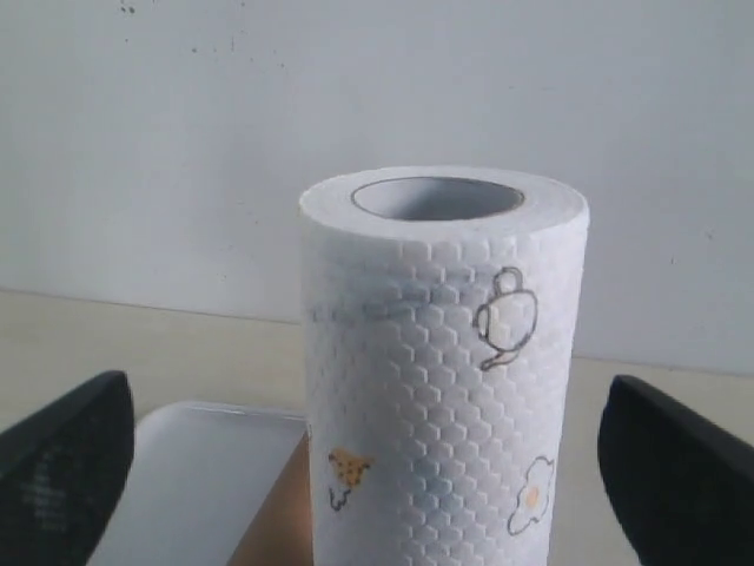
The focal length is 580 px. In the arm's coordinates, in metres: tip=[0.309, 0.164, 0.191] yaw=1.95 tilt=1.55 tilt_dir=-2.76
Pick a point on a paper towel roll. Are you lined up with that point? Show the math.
Paper towel roll: at (441, 285)
Spot straight below the gripper: below the picture
Gap right in the picture ≈ 0.018 m
Gap up in the picture ≈ 0.026 m
Picture right, in the arm's axes = (cos(yaw), sin(yaw)) = (cos(1.95), sin(1.95)) = (-0.370, 0.929)
Picture up, in the arm's axes = (-sin(yaw), cos(yaw)) = (-0.929, -0.370)
Move = gap right × picture right + gap up × picture up = 0.018 × (-0.370, 0.929) + 0.026 × (-0.929, -0.370) = (-0.031, 0.007) m
Goal = tip + move = (0.309, 0.164) + (-0.031, 0.007) = (0.278, 0.171) m
Length of the move = √((-0.031)² + 0.007²) = 0.032 m
Lined up (within 0.02 m)? 0.032 ≥ 0.02, so no
